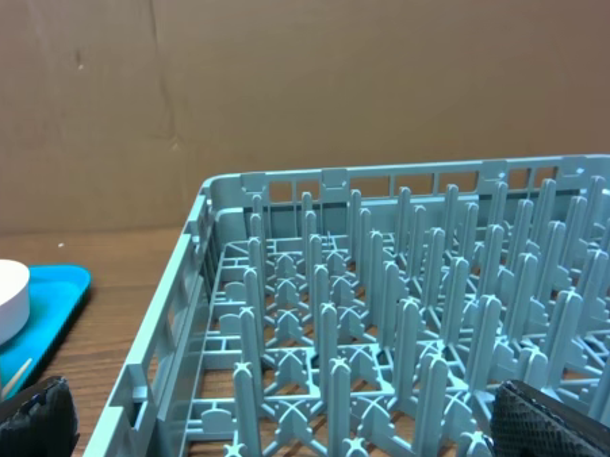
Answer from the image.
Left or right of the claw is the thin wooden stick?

Hmm, left.

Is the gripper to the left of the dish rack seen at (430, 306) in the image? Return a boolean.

true

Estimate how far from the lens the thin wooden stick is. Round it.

I'd say 35 cm.

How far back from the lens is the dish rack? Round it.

It's 40 cm away.

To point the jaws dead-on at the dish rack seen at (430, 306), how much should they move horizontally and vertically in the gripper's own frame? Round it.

It's 13 cm to the right and 15 cm down.

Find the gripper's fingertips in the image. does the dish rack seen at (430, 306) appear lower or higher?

In the image, the dish rack seen at (430, 306) appears higher than the gripper's fingertips.

